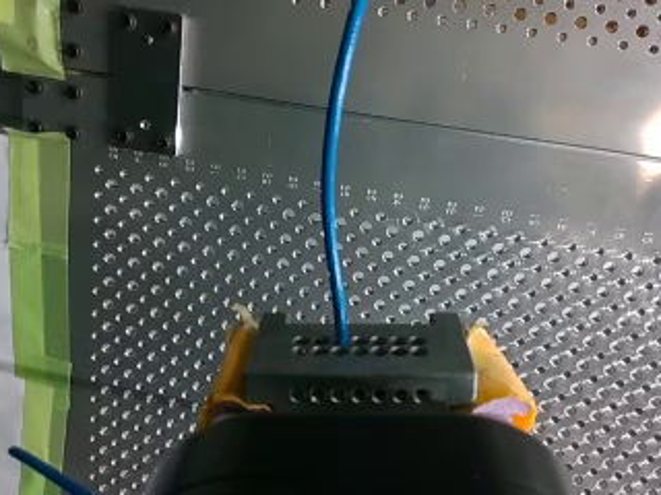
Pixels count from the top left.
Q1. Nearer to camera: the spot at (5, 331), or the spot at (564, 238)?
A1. The spot at (564, 238)

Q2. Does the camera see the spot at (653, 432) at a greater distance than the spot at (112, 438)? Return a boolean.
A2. False

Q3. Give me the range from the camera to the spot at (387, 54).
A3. 43.4 centimetres

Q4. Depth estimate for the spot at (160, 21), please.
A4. 44.8 centimetres

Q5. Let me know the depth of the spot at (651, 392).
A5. 46.9 centimetres

